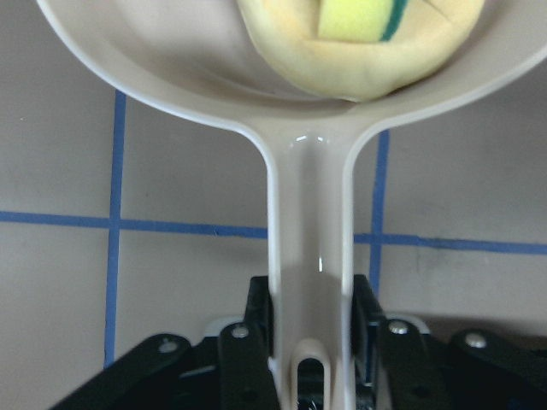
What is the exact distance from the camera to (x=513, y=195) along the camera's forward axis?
359 millimetres

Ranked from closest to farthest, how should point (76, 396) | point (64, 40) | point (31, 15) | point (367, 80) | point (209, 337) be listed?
point (76, 396), point (209, 337), point (64, 40), point (367, 80), point (31, 15)

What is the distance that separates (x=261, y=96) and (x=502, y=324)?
317 millimetres

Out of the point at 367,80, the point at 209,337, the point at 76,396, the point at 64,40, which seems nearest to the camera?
the point at 76,396

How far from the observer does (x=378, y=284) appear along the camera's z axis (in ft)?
1.189

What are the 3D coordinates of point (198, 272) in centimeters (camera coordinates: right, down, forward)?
(-7.4, 6.2, 36.3)

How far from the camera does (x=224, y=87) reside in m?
0.191

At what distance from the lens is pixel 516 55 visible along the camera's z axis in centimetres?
15.1

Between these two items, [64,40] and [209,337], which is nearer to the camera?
[209,337]

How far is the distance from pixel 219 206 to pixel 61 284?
0.161 meters

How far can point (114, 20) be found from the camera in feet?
0.569

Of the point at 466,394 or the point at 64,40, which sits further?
the point at 64,40

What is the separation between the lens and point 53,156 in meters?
0.361

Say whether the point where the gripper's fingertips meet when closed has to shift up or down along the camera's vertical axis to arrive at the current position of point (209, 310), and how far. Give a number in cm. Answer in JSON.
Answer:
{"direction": "down", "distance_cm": 5.9}

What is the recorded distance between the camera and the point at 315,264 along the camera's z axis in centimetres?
15.5

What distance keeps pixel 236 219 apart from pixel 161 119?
0.370ft

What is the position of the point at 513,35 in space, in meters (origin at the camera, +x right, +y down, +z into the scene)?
(0.094, -0.068, 0.161)

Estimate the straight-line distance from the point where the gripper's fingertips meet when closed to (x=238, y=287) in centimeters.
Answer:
21.3

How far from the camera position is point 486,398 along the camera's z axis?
3.88 inches

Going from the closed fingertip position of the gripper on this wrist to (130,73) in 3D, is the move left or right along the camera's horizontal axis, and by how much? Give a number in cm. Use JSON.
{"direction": "left", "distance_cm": 7.2}

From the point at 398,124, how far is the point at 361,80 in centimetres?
4.3

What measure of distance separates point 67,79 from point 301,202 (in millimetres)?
306

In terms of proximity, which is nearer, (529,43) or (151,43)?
(529,43)

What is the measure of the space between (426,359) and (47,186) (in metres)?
0.366

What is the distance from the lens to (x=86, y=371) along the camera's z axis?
14.44 inches

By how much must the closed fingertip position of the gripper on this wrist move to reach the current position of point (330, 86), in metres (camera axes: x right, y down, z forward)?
(0.012, -0.093, 0.025)

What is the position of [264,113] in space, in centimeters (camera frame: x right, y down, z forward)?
(-0.7, -3.9, 17.0)
